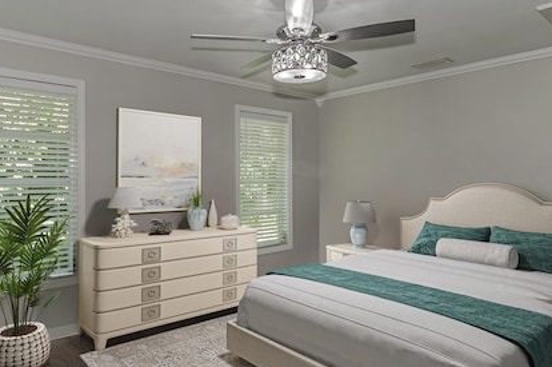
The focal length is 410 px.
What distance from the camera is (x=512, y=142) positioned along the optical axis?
4.26 m

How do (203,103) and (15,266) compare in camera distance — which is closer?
(15,266)

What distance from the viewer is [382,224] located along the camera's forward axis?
5276 millimetres

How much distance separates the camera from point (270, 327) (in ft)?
9.44

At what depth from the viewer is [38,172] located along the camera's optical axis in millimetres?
3357

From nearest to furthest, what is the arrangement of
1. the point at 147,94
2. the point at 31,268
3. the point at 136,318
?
the point at 31,268 < the point at 136,318 < the point at 147,94

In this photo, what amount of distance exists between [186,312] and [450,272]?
7.67 ft

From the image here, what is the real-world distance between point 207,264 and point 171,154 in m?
1.23

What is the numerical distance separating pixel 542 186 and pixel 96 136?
4246 mm

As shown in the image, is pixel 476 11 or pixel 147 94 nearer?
pixel 476 11

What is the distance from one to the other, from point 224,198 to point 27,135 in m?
2.24

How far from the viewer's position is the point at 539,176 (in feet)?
13.5

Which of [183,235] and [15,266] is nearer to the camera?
[15,266]

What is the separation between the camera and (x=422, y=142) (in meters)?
4.91

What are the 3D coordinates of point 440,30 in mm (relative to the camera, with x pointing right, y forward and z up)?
(1333, 3447, 1260)

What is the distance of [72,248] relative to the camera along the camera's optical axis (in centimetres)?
361

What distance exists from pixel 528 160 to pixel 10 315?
4.93 meters

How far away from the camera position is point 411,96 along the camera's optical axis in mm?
4972

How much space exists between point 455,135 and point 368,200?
1298mm

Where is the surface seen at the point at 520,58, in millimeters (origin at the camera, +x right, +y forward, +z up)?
(2339, 4139, 1215)

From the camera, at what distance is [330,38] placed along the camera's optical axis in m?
2.48

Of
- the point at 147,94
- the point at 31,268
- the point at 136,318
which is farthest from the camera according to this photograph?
the point at 147,94

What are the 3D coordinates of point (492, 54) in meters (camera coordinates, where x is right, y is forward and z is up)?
(2.07, 4.11, 1.25)
